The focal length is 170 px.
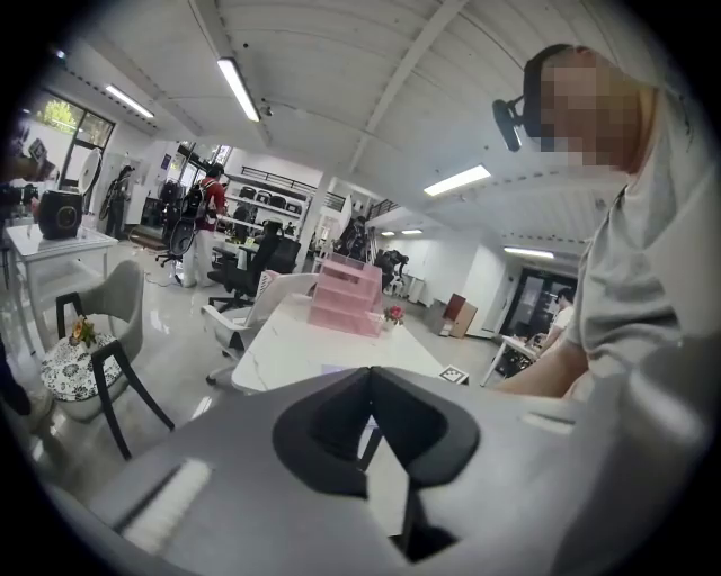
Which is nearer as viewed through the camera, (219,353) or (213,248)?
(219,353)

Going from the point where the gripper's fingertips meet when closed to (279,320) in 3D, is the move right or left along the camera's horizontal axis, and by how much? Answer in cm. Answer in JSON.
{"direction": "left", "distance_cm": 32.1}

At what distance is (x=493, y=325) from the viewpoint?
183.95 inches

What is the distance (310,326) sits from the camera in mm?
626

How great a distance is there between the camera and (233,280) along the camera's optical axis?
1437mm

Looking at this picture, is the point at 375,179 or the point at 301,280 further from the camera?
the point at 375,179

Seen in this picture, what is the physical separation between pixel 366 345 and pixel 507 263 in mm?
5571

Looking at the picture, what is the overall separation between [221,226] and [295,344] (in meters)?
6.35

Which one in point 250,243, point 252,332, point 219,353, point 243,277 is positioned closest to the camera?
point 252,332

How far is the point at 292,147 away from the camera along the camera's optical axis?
2.89 metres

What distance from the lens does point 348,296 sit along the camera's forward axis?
0.66 m

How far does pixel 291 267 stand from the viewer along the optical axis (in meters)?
2.42

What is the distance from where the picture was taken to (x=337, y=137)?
2328 mm

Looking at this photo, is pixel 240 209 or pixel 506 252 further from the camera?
pixel 506 252

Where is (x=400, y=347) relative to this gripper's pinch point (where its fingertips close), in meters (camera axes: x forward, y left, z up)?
(0.607, -0.150, -0.224)

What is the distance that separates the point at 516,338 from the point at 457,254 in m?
2.71

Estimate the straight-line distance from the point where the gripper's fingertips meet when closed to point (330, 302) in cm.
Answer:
57.0

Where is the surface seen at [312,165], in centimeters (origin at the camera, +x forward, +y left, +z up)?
(311.7, 110.7, 253.5)

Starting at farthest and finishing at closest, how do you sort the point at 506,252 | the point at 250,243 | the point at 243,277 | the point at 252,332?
the point at 506,252
the point at 250,243
the point at 243,277
the point at 252,332

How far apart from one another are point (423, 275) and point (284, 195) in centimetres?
432.5

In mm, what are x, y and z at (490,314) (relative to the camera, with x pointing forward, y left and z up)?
(4458, -3834, -918)

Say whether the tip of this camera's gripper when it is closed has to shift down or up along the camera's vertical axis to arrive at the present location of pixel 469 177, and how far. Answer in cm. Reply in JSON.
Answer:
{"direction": "up", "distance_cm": 135.8}

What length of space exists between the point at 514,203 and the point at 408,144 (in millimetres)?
1994

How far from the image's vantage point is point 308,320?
646mm

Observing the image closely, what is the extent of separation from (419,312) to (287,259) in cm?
383.2

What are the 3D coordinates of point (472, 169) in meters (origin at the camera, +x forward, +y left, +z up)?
(1.513, -1.218, 1.305)

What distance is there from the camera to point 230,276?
144.1 cm
